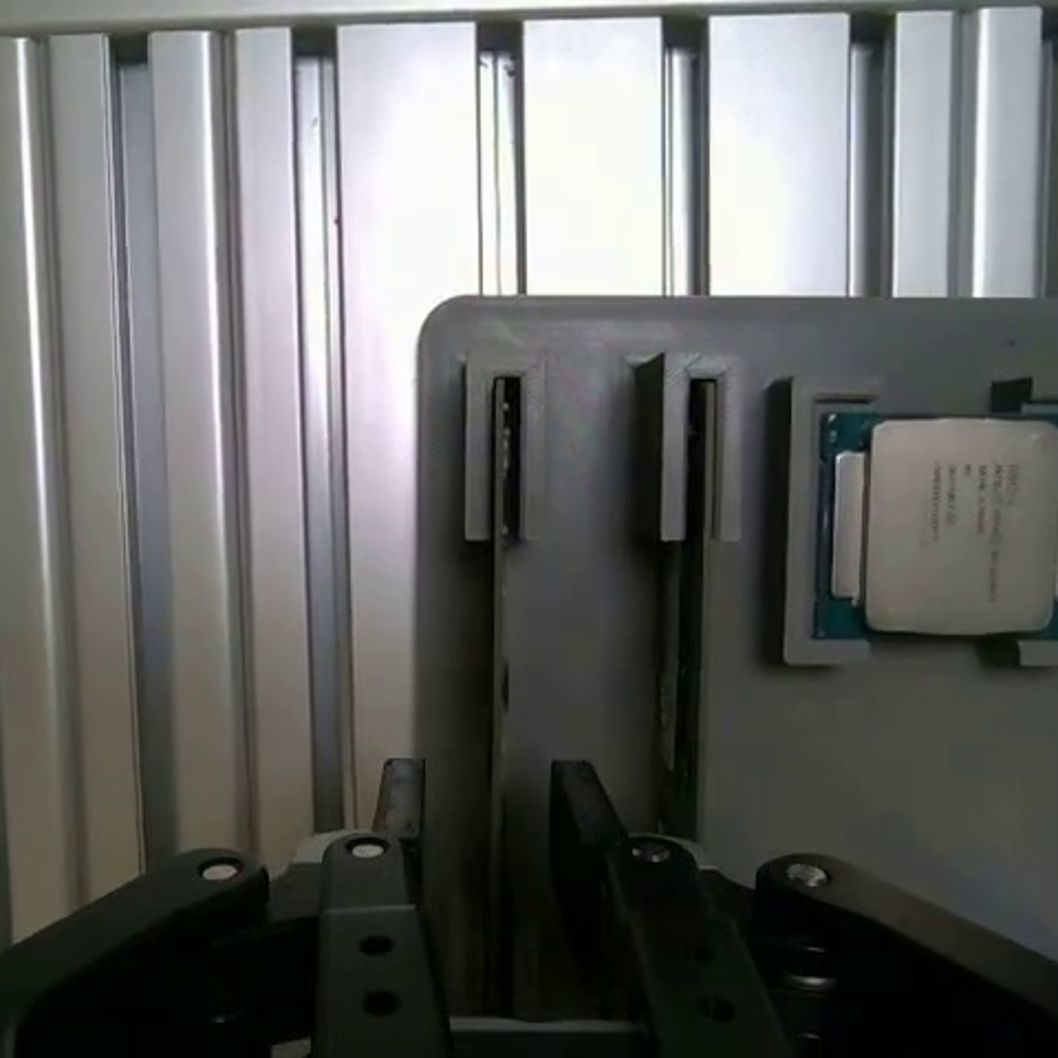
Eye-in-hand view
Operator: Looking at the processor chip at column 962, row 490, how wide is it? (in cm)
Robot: 3.7 cm
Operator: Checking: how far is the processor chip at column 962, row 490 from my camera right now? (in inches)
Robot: 6.6 in
